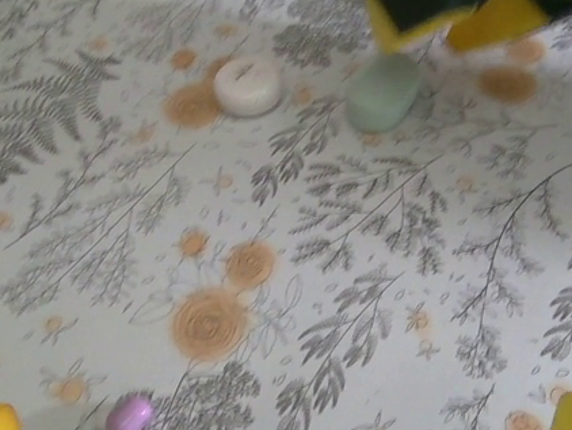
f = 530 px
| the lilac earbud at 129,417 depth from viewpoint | 0.245 meters |
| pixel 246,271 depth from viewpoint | 0.301 meters |
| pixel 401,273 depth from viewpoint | 0.292 meters |
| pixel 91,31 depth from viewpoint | 0.450 meters |
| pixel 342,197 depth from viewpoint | 0.326 meters |
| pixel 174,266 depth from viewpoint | 0.307 meters |
